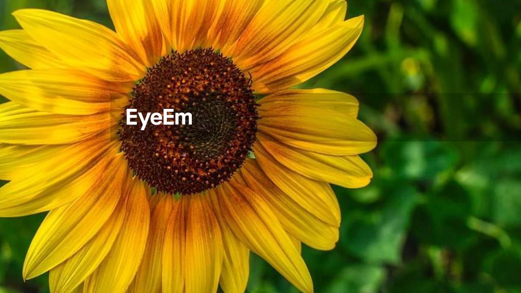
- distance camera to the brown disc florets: 13 inches.
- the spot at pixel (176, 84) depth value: 13 inches.
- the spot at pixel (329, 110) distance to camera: 13 inches.
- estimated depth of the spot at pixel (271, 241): 13 inches.
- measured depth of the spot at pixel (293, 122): 13 inches.
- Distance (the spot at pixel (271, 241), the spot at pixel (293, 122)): 2 inches.
